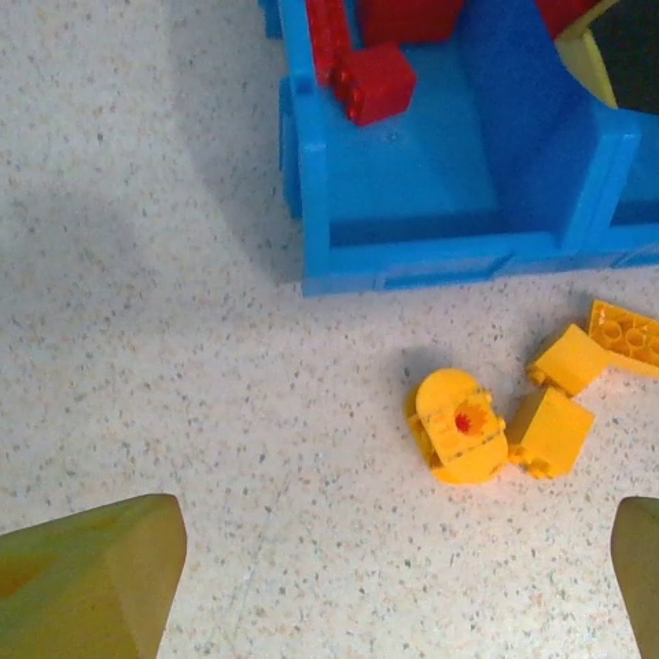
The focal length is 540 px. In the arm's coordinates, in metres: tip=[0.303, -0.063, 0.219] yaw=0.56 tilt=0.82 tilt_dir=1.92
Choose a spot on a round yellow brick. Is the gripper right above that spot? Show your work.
Round yellow brick: pixel (460, 426)
Spot straight below the gripper: (312, 511)
Error right in the picture ~ 0.073 m
Error up in the picture ~ 0.043 m
Picture right, in the arm's axes = (cos(yaw), sin(yaw)) = (cos(0.56), sin(0.56)) = (0.847, 0.531)
Picture up, in the arm's axes = (-sin(yaw), cos(yaw)) = (-0.531, 0.847)
Move = error right * picture right + error up * picture up = 0.073 * (0.847, 0.531) + 0.043 * (-0.531, 0.847) = (0.039, 0.075) m
Goal = tip + move = (0.303, -0.063) + (0.039, 0.075) = (0.342, 0.012) m
Length of the move = sqrt(0.039**2 + 0.075**2) = 0.085 m
Lined up (within 0.02 m)? 0.085 >= 0.02, so no
